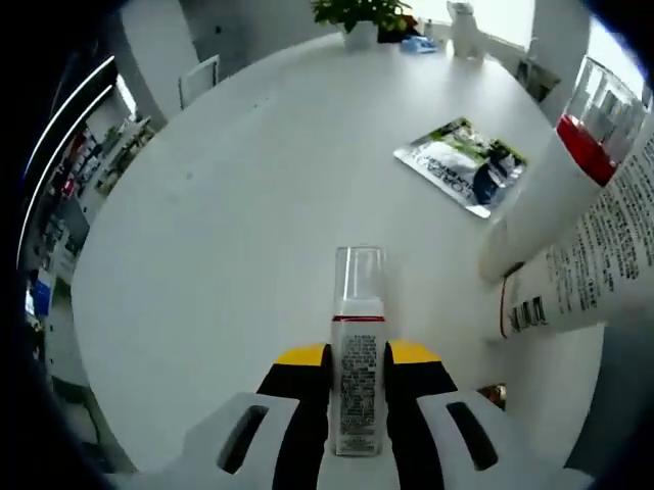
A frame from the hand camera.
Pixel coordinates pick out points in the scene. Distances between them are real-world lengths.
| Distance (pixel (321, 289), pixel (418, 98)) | 34cm |
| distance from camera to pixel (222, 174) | 24cm |
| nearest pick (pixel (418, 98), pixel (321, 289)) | pixel (321, 289) |
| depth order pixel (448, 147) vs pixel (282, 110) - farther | pixel (282, 110) |
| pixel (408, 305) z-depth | 15cm |
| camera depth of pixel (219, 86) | 55cm |
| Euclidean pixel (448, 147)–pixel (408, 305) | 19cm |
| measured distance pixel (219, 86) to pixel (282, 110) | 63cm |
